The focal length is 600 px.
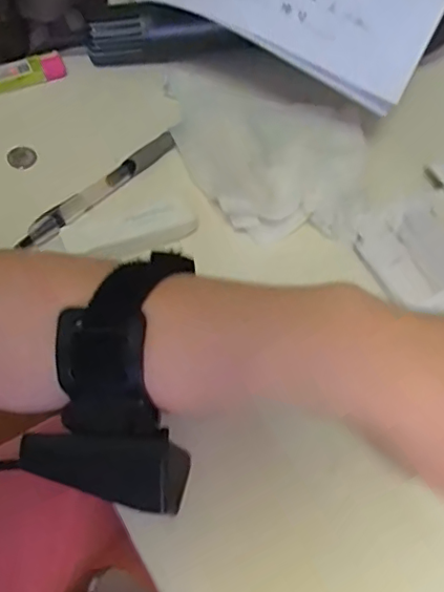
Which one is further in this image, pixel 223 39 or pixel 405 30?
pixel 223 39

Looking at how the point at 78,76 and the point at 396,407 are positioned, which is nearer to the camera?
the point at 396,407

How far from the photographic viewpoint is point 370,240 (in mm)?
368

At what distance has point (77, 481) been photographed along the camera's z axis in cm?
25.1

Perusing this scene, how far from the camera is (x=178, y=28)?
1.351ft

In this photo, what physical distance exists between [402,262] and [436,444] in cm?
15.2

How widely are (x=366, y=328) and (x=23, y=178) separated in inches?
15.64

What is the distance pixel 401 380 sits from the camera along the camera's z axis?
0.219 metres

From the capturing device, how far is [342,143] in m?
0.404

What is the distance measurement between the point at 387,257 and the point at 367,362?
0.156 m

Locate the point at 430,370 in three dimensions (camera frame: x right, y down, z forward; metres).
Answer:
(0.073, 0.027, 0.219)

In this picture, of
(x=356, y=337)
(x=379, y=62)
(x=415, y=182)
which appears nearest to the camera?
(x=356, y=337)

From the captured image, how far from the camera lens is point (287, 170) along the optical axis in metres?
0.371

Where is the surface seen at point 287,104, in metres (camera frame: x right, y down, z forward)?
(0.042, -0.127, 0.416)

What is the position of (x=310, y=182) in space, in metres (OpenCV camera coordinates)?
(0.052, -0.068, 0.372)

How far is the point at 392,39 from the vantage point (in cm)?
35.5

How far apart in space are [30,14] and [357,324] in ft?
3.935

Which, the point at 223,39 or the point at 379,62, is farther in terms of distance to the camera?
the point at 223,39

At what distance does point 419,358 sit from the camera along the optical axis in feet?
0.720

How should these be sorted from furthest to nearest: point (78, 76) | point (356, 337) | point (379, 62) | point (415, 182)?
point (78, 76)
point (415, 182)
point (379, 62)
point (356, 337)

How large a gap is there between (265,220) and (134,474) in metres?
0.178

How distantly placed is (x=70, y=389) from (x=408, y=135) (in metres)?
0.292

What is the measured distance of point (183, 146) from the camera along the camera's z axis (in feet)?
1.294
